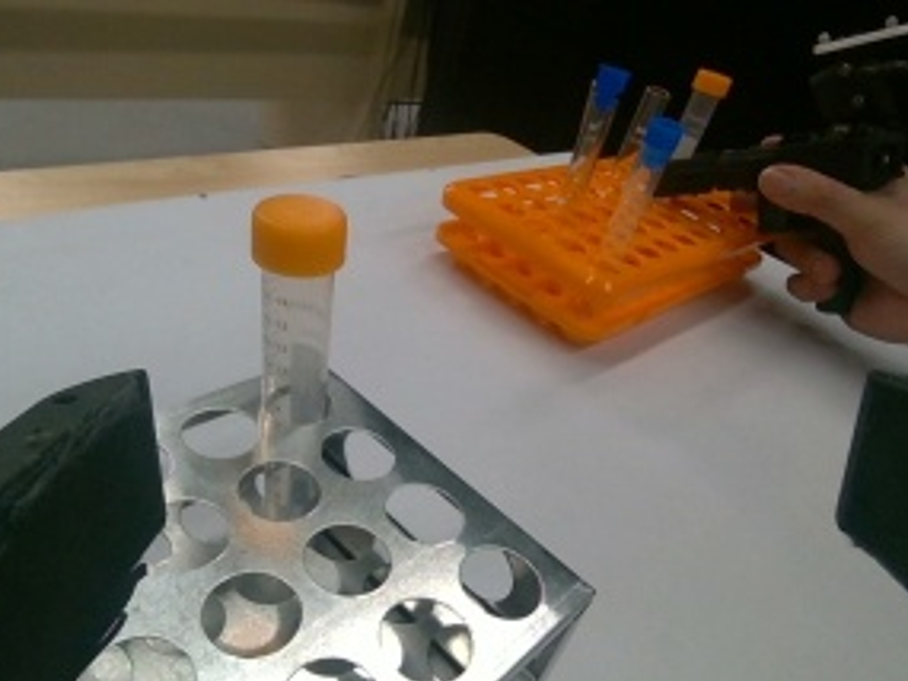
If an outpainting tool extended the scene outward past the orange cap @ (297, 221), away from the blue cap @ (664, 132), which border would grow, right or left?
Left
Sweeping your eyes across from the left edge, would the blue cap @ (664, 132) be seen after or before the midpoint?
After
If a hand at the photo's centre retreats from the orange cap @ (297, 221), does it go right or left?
Right
